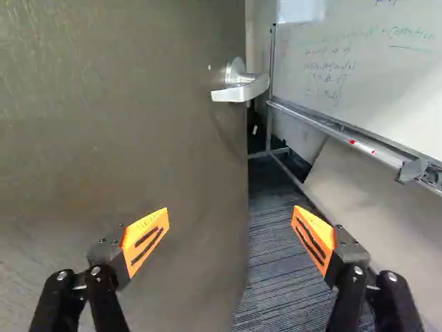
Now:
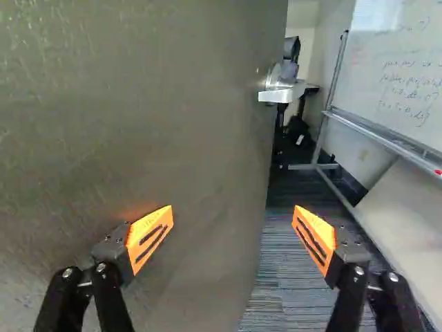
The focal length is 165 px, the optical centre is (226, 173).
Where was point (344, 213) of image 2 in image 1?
[296, 190]
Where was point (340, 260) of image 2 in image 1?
on the gripper
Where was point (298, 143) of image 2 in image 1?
[254, 133]
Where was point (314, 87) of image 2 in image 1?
hidden
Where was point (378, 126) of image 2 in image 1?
[308, 110]
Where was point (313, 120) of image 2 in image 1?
[262, 110]
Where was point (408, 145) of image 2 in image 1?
[330, 123]
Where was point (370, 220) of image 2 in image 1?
[316, 193]
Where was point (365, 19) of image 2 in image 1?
[288, 12]
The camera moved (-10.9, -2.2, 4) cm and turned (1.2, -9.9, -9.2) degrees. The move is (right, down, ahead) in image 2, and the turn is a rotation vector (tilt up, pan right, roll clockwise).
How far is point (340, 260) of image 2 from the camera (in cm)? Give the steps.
In image 1: it moves with the camera, so can't triangulate
Depth ~ 10.9 cm
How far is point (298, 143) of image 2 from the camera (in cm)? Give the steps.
In image 1: (254, 133)
Lens distortion: small
Without the rotation = (254, 133) rotated by (-1.2, 9.9, 9.2) degrees = (290, 142)
Shift in x = 290 - 298 = -8 px, too small to triangulate
Depth ~ 236.9 cm
